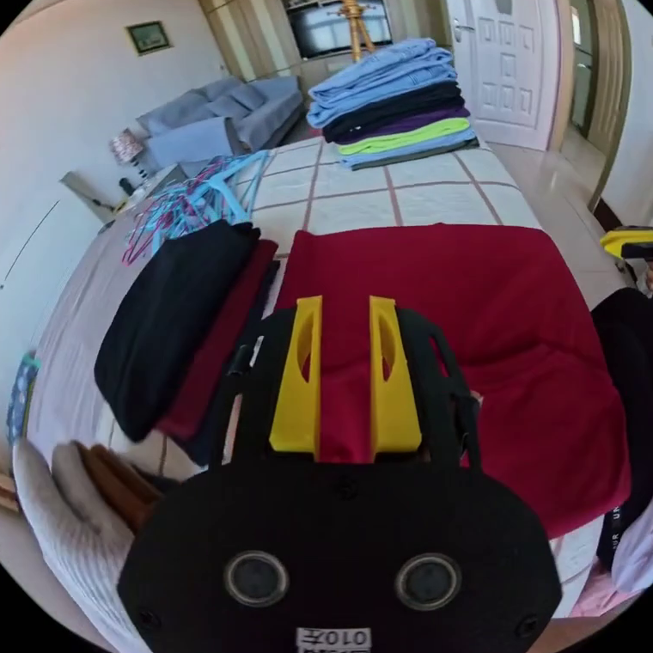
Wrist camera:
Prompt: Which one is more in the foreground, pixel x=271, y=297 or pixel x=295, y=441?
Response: Pixel x=295, y=441.

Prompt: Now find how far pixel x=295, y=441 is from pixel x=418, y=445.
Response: 3.5cm.

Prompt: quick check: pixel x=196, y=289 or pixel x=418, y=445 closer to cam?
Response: Pixel x=418, y=445.

